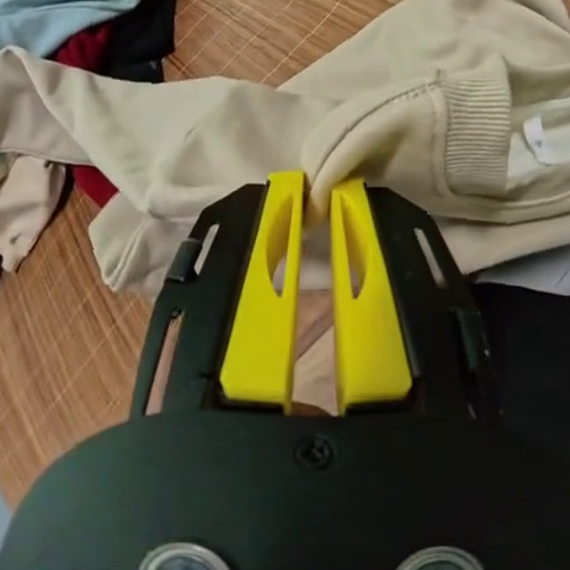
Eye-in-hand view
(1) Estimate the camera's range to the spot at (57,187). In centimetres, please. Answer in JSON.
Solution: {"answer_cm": 56.8}
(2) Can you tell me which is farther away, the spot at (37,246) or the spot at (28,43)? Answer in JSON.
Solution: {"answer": "spot at (37,246)"}
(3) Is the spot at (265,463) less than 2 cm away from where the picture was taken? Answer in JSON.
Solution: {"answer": false}
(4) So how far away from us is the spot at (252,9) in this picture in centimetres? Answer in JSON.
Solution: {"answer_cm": 44.4}
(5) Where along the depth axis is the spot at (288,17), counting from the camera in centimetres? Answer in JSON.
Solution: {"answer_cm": 41.9}
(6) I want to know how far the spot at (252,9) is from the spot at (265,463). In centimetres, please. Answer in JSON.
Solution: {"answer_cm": 61.4}
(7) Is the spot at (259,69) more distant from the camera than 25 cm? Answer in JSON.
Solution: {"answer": true}
